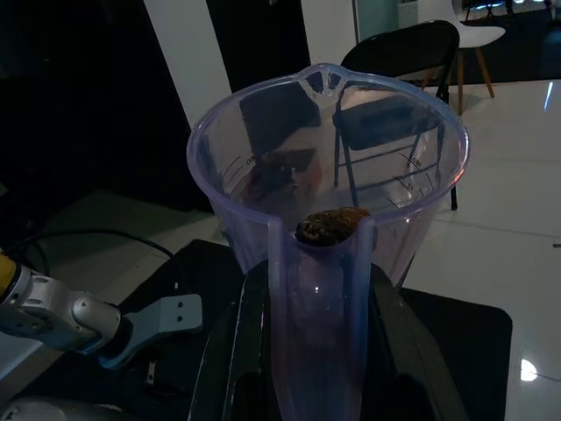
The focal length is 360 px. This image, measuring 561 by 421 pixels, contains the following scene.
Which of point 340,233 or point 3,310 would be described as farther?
point 3,310

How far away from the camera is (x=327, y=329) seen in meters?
0.088

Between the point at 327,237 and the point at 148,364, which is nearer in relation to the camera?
the point at 327,237

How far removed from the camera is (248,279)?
84 millimetres

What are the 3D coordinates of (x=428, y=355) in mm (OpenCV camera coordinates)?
(28, 28, 67)

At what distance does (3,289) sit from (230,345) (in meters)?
0.320

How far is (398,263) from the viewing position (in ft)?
0.348

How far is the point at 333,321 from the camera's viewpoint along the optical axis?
8.7cm

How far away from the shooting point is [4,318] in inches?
11.84

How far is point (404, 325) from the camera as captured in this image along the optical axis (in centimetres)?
7.2

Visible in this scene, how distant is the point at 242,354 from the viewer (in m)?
0.067

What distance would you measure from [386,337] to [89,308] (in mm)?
352

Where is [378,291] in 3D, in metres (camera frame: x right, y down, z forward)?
(0.022, 0.019, 0.079)

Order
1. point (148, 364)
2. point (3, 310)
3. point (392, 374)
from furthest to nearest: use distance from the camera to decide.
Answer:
point (148, 364) → point (3, 310) → point (392, 374)

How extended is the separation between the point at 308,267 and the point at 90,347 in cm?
34.8

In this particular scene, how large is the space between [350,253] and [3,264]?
0.332 metres

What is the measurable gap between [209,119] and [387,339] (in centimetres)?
10.1

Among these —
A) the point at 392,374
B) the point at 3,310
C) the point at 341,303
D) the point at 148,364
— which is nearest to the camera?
the point at 392,374

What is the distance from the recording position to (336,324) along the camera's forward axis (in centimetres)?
8.7

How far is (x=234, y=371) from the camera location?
6.4cm

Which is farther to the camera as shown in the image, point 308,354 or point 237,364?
point 308,354

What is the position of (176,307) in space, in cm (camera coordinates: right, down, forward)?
(-11.1, 10.8, 37.6)

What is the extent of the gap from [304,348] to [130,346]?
340 millimetres
